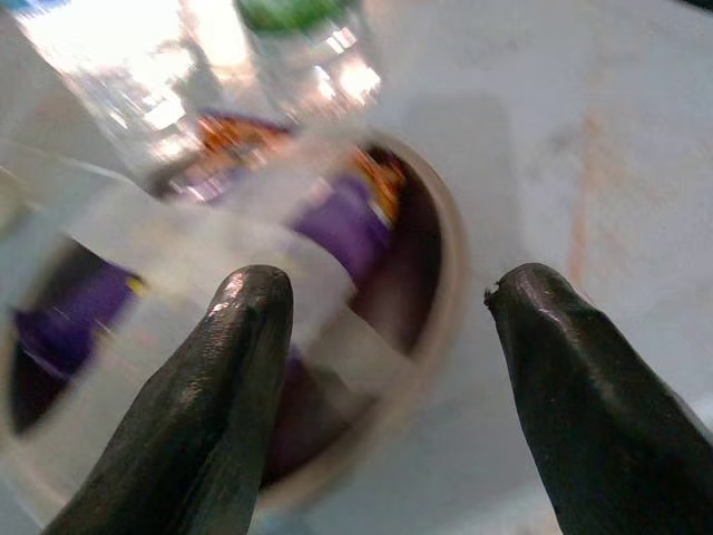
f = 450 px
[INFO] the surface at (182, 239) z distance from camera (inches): 6.1
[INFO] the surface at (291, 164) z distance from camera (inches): 6.5
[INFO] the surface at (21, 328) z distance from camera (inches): 5.8
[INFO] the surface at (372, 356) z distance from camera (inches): 5.3
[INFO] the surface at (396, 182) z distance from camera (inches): 6.5
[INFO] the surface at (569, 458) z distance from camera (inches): 2.7
